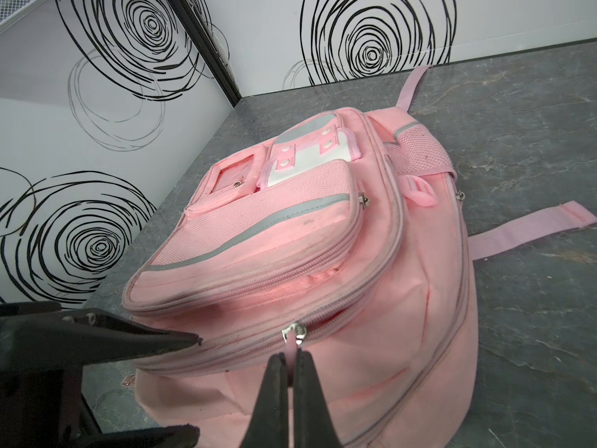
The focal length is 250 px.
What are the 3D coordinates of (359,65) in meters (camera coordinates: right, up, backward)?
(0.135, 0.335, -0.566)

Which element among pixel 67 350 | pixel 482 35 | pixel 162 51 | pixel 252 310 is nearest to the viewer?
pixel 67 350

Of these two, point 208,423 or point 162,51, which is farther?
point 162,51

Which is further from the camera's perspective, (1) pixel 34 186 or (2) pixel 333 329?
(1) pixel 34 186

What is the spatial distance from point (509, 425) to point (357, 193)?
0.202 meters

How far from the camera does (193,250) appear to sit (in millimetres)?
215

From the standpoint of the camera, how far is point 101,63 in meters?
0.515

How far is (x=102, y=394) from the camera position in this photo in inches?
14.17

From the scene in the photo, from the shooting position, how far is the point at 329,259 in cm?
15.6

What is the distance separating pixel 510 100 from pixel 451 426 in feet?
1.280

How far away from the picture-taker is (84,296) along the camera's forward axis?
55.1 cm

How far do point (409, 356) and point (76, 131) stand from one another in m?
0.681

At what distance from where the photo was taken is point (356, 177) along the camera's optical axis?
224mm

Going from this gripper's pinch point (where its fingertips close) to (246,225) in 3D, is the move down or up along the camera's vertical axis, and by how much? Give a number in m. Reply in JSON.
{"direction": "up", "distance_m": 0.049}

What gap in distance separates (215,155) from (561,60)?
0.628 metres

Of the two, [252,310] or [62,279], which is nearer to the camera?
[252,310]

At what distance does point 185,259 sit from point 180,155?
566mm

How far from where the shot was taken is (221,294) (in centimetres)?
16.2

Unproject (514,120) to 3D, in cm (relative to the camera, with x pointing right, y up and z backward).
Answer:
(28.1, 12.7, -33.8)

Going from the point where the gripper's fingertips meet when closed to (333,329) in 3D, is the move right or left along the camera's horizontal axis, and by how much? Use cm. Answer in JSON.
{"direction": "right", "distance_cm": 2.5}

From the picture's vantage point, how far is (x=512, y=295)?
240mm

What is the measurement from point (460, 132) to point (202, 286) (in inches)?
15.22

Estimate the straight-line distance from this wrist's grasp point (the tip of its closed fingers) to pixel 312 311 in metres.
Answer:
0.047

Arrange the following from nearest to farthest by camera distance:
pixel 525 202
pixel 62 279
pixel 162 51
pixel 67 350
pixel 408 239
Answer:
pixel 67 350 < pixel 408 239 < pixel 525 202 < pixel 62 279 < pixel 162 51

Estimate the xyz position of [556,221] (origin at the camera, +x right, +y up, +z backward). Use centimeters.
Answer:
(25.4, 0.2, -25.8)

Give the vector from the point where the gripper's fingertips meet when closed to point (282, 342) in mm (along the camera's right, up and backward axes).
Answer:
(-4, -11, -44)

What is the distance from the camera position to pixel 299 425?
62mm
